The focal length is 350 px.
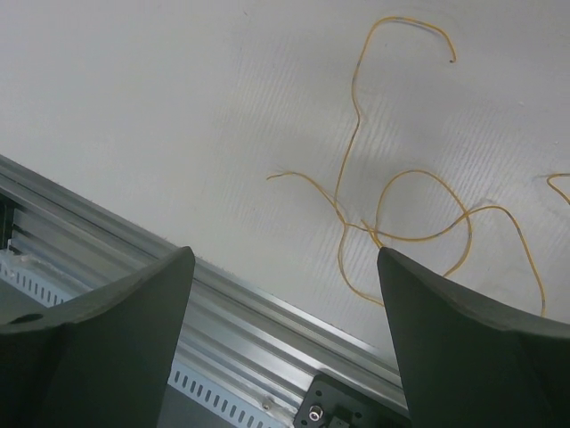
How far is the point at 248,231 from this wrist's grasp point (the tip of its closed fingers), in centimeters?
17.8

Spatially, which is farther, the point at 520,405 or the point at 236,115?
the point at 236,115

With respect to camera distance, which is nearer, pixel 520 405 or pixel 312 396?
pixel 520 405

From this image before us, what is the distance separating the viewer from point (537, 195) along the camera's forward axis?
242 mm

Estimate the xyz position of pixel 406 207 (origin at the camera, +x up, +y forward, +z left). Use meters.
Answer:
(0.009, 0.273, -0.095)

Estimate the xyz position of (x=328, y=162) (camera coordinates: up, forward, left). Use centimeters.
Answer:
(4.6, 28.7, -3.5)

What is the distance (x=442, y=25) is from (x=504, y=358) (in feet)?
0.814

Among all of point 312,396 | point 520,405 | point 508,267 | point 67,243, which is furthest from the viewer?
point 67,243

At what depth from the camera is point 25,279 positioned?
446 millimetres

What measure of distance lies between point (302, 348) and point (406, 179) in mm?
186

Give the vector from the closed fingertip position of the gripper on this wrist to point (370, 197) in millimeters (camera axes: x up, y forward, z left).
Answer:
(35, 132, -69)

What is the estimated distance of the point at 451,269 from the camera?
0.272 m

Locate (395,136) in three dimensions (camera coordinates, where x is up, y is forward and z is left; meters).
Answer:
(0.062, 0.265, -0.084)

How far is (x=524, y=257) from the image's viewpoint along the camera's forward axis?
25.3cm

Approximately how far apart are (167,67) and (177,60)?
0.49 inches

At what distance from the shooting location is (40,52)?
1.187 feet

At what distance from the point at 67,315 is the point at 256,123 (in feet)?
0.806

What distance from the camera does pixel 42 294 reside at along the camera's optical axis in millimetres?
442

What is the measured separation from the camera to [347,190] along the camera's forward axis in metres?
0.286

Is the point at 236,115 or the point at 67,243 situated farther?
the point at 67,243

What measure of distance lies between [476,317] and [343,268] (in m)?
0.227

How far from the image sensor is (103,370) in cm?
7.9

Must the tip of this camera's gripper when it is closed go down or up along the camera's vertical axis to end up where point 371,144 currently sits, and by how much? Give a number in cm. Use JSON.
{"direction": "up", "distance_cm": 7.5}

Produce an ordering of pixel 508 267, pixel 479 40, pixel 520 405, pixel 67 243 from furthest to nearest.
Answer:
pixel 67 243
pixel 508 267
pixel 479 40
pixel 520 405

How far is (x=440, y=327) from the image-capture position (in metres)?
0.090

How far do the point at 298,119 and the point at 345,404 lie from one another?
26.4 cm

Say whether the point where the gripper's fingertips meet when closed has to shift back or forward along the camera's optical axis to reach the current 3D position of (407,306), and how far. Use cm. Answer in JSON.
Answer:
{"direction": "back", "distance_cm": 3.5}
